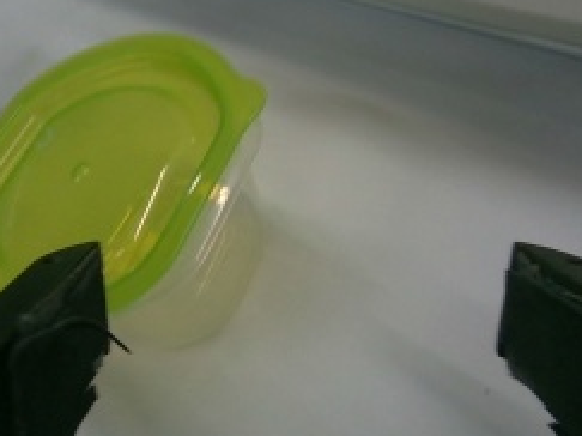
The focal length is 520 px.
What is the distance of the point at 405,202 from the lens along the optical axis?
0.179 m

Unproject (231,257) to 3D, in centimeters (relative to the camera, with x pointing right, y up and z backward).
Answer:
(-2.2, -1.5, -19.2)

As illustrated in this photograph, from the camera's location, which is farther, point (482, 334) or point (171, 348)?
point (171, 348)

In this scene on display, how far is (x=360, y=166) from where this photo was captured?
0.192 m

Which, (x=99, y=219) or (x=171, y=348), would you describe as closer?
(x=99, y=219)

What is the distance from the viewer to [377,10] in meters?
0.230

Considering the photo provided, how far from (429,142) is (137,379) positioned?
0.436 feet

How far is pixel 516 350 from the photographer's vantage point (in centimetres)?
9.1

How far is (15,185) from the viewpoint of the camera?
0.163m

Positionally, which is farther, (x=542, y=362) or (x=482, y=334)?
(x=482, y=334)

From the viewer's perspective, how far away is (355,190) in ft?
0.617

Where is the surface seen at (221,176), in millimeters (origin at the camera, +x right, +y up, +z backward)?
(-18, 11, -135)

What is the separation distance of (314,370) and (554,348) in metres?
0.090

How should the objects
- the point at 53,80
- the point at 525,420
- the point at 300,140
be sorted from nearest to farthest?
the point at 525,420 < the point at 53,80 < the point at 300,140

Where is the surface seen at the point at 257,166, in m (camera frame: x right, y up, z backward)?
(-0.014, 0.020, -0.210)

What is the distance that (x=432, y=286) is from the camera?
0.161 metres

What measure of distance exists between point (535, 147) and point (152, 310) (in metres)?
0.144

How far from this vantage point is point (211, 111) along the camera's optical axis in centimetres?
15.1

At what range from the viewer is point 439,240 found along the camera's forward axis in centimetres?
16.8

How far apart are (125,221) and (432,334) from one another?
94 millimetres

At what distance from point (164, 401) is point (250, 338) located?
0.120ft

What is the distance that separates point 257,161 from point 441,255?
0.084 meters

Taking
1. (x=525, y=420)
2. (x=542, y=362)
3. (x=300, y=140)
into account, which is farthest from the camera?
(x=300, y=140)
